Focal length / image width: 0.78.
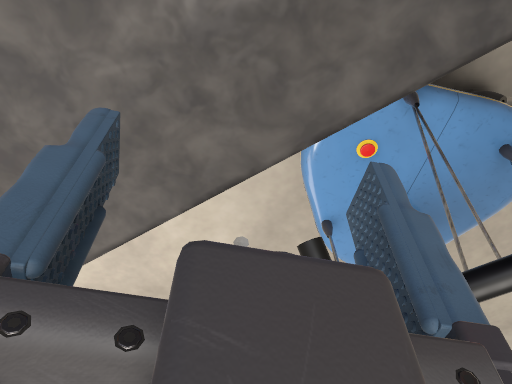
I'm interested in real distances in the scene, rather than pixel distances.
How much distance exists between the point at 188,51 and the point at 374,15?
161mm

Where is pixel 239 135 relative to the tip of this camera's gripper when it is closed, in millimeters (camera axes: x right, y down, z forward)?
(-12, -47, 242)

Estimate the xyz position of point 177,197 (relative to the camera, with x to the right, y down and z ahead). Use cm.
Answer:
(-8.8, 0.6, 44.7)

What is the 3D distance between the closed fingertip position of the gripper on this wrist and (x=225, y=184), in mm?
281

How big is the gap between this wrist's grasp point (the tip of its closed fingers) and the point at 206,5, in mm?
225

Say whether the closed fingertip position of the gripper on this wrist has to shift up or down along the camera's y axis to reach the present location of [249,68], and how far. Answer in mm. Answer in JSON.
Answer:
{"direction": "up", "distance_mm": 101}

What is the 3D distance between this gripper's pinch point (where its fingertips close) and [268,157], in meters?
0.26

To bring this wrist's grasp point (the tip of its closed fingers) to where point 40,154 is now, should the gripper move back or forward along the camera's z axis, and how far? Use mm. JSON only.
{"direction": "back", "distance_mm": 45}

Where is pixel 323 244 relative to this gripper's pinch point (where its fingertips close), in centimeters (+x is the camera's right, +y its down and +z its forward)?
(6.3, 5.5, 18.4)

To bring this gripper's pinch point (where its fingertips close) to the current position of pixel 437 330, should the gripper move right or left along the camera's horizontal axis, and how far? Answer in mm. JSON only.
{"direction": "right", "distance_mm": 49}

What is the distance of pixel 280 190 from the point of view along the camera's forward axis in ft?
4.30

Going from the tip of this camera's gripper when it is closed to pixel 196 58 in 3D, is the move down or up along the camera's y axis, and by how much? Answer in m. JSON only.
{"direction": "up", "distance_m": 0.108}

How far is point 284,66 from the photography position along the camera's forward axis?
0.36 m

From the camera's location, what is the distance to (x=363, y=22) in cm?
33.6

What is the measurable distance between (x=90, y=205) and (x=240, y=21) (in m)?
0.26

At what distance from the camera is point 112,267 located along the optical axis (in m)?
1.53

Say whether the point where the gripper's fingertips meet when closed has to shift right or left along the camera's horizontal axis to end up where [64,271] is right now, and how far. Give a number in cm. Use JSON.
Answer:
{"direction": "left", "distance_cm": 4.8}

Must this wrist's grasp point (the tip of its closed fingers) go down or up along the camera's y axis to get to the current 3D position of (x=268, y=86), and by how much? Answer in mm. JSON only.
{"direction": "up", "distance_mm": 88}

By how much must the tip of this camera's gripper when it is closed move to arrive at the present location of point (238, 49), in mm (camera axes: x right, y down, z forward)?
(-10, -115, 191)

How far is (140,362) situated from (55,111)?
381 millimetres
